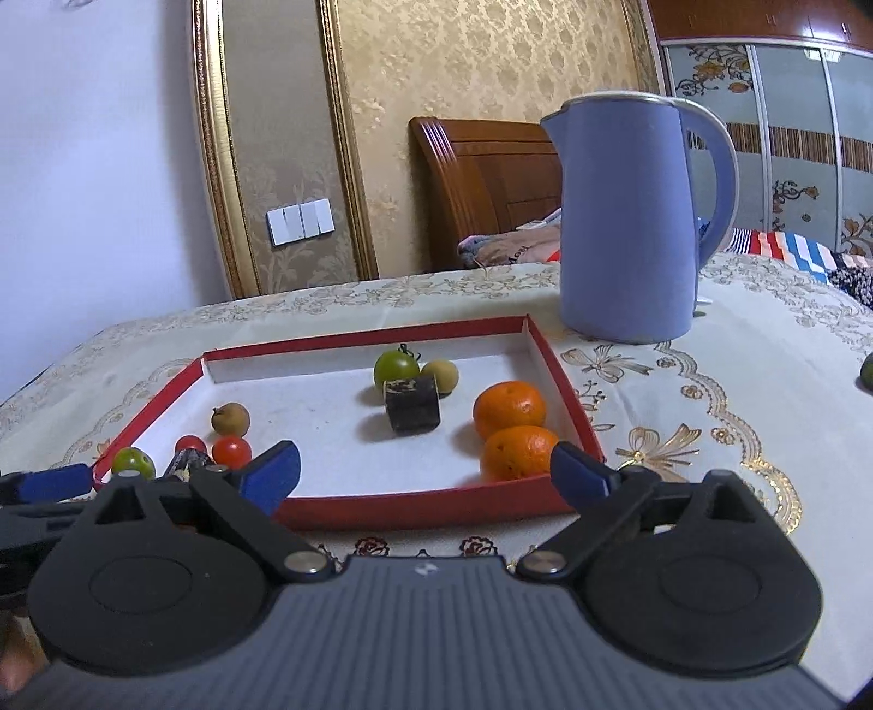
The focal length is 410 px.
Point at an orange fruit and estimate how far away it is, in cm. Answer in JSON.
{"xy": [504, 405], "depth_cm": 23.8}
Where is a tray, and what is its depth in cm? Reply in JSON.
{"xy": [310, 392], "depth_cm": 34.1}
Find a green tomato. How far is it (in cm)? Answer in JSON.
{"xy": [129, 459], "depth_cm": 21.9}
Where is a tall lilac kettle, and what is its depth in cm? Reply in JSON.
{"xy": [634, 252], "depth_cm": 32.4}
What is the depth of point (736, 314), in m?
0.366
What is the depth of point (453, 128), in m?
1.208
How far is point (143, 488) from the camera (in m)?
0.071
